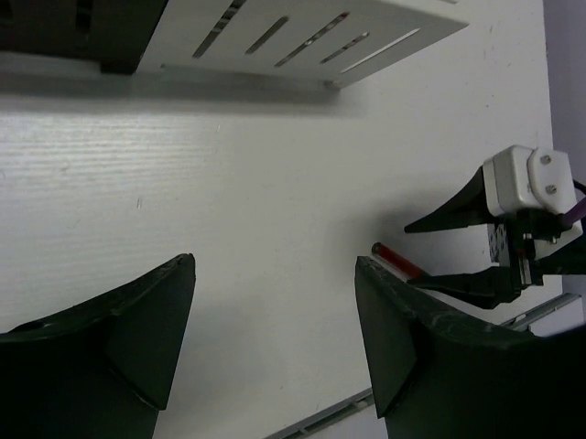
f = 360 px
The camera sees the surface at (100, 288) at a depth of 23.4 cm.
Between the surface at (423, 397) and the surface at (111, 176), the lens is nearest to the surface at (423, 397).
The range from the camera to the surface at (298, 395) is 31.5 cm.
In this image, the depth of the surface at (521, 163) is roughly 21.7 cm.
